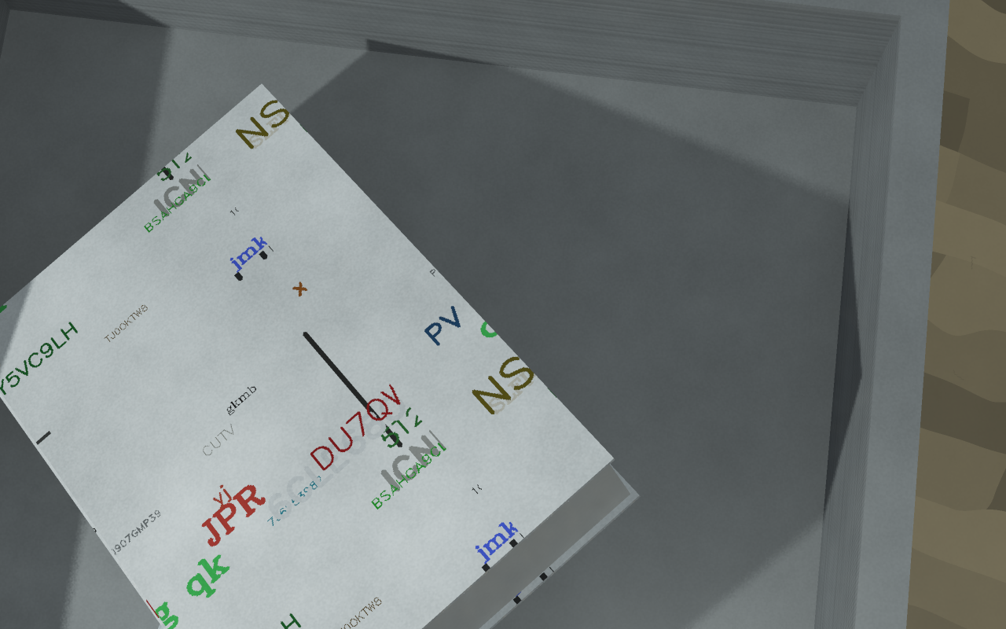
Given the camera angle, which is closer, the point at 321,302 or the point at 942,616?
the point at 321,302

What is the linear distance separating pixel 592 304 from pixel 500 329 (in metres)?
0.030

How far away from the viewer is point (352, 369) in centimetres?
52.5

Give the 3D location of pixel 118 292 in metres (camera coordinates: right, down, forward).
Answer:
(-0.111, -0.006, 0.561)

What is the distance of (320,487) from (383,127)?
5.80 inches

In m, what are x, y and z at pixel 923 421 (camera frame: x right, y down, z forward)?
(0.129, 0.033, 0.594)

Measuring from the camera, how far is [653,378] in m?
0.595

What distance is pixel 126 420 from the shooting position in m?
0.541

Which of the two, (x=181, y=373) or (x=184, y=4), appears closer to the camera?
(x=181, y=373)

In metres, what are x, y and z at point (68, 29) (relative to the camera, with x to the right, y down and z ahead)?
(-0.140, -0.092, 0.624)

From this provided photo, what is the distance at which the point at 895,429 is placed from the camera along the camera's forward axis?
51.7 centimetres

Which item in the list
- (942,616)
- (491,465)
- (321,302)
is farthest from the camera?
(942,616)

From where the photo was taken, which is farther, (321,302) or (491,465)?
(321,302)

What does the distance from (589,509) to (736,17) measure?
15.5cm

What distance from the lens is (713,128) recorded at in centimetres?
61.5

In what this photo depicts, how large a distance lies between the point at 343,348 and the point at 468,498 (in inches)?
2.37

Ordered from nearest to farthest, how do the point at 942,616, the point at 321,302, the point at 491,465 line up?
the point at 491,465
the point at 321,302
the point at 942,616

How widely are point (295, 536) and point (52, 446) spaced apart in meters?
0.084

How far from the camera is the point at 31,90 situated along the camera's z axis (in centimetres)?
61.9

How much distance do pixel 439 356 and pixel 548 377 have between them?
8.3 cm

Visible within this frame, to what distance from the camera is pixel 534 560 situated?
504 millimetres

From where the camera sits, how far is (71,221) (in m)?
0.607

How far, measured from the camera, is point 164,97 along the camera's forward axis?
618 millimetres
